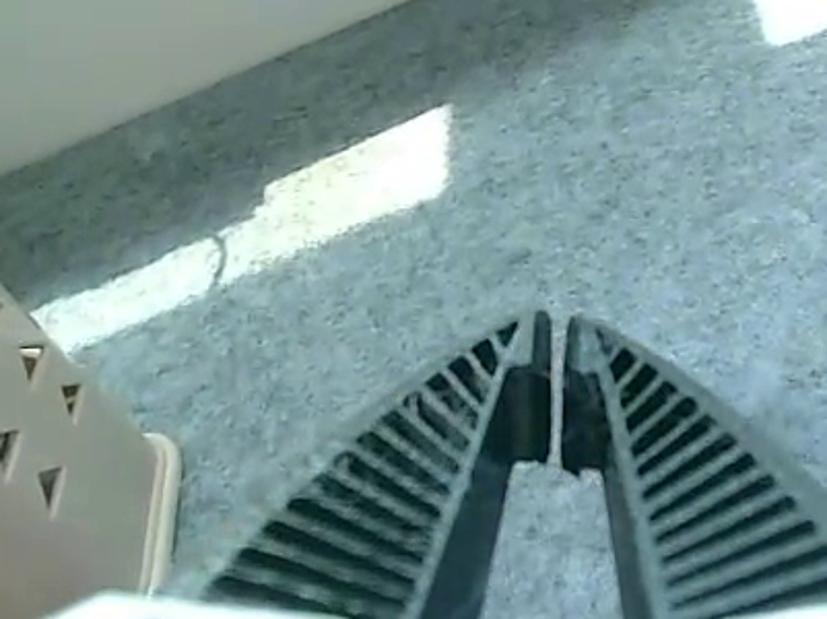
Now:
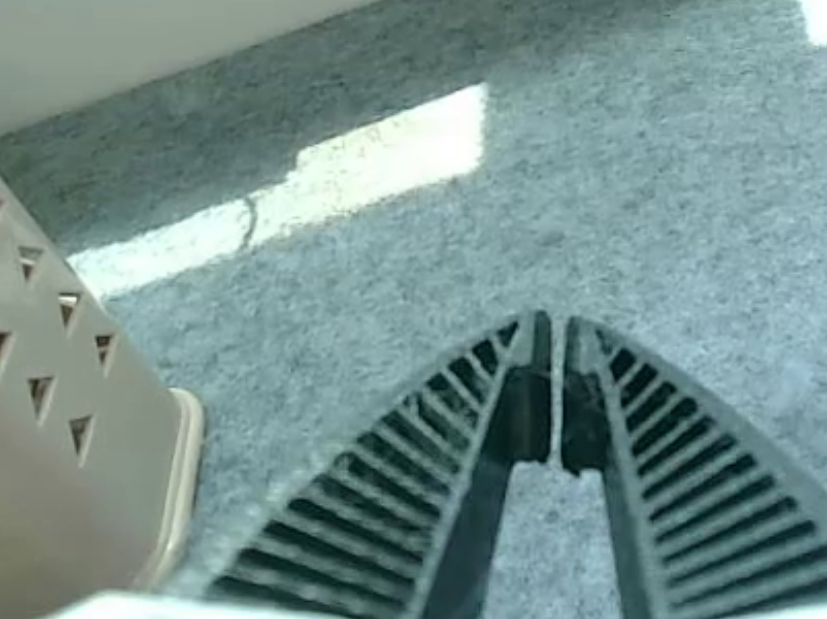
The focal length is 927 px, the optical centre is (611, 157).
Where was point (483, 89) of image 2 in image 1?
[446, 111]
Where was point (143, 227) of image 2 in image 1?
[113, 273]
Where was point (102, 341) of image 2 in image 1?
[69, 391]
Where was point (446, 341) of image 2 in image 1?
[419, 365]
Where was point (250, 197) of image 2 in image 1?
[219, 235]
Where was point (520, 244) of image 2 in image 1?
[488, 263]
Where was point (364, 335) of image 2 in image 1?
[336, 365]
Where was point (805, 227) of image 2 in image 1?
[768, 226]
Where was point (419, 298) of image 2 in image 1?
[391, 324]
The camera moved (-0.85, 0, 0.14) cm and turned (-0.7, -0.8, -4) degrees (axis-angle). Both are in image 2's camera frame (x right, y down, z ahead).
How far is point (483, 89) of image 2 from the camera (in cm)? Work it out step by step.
Match in image 1: (446, 111)
Lens distortion: small
With the camera's turn undone = (446, 111) rotated by (0.7, 0.8, 4) degrees = (463, 89)
Shift in x = 463 - 483 = -20 px
Pixels from centre = 463 - 611 = -148 px
Depth = (focal length * move right - pixels from centre * move ahead) / shift = (927 * (-0.85) - (-148) * 0.14) / (-20) = (-787.95 - (-20.72)) / (-20) = -767.23 / (-20) = 38.4 cm
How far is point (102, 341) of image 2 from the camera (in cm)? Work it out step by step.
Match in image 1: (69, 391)
Lens distortion: small
With the camera's turn undone = (69, 391) rotated by (0.7, 0.8, 4) degrees = (73, 340)
Shift in x = 73 - 102 = -29 px
Pixels from centre = 73 - 611 = -538 px
Depth = (focal length * move right - pixels from centre * move ahead) / shift = (927 * (-0.85) - (-538) * 0.14) / (-29) = (-787.95 - (-75.32)) / (-29) = -712.63 / (-29) = 24.6 cm
